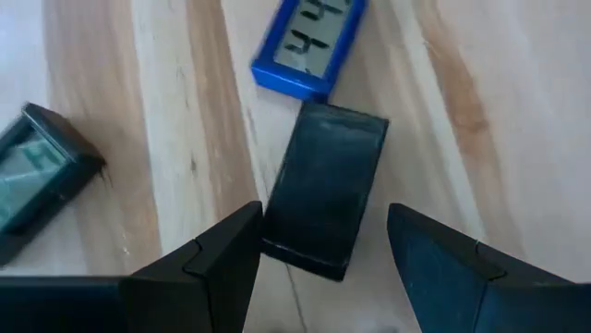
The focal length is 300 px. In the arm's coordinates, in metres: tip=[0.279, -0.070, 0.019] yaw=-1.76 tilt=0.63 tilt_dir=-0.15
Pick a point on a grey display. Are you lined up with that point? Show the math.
Grey display: pixel (305, 51)
Going straight down, the gripper lands at: (324, 221)
Error right in the image ≈ -0.006 m
Error up in the image ≈ 0.069 m
Image right, in the arm's axes = (cos(yaw), sin(yaw)) = (cos(-1.76), sin(-1.76)) = (-0.188, -0.982)
Image up, in the arm's axes = (-sin(yaw), cos(yaw)) = (0.982, -0.188)
Move = error right × image right + error up × image up = -0.006 × (-0.188, -0.982) + 0.069 × (0.982, -0.188) = (0.069, -0.007) m
Goal = tip + move = (0.279, -0.070) + (0.069, -0.007) = (0.348, -0.077) m
Distance to move = √(0.069² + (-0.007)²) = 0.069 m
Lined up (within 0.02 m)? 0.069 ≥ 0.02, so no
